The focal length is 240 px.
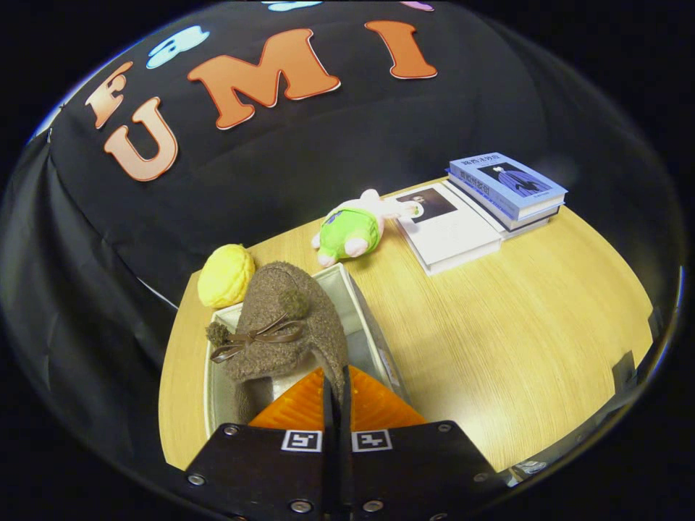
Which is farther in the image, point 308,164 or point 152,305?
point 152,305

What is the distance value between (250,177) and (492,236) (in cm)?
65.4

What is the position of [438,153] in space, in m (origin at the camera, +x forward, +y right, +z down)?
(0.662, 0.298, -0.404)

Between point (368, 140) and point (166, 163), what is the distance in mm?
633

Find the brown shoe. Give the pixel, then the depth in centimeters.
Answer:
(281, 325), 14.4 centimeters

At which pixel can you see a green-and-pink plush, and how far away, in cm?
[353, 230], 41.7 cm

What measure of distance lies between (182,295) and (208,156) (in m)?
0.723

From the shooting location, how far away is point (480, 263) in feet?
1.259

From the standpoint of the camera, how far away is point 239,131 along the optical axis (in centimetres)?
52.3

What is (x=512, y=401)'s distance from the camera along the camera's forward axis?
198mm

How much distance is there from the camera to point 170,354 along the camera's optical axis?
0.501m

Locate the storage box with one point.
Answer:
(368, 318)

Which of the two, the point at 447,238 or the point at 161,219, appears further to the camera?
the point at 161,219

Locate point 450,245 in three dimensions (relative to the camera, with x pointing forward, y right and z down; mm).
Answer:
(396, 184, -32)

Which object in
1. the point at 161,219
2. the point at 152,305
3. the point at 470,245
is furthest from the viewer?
the point at 152,305

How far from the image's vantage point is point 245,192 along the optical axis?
662mm

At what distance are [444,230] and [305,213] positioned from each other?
465mm

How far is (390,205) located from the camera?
0.428 metres

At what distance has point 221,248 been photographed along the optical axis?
0.535 metres

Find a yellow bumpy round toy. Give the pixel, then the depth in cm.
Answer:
(226, 275), 49.0 cm

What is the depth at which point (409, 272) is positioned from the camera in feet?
1.407
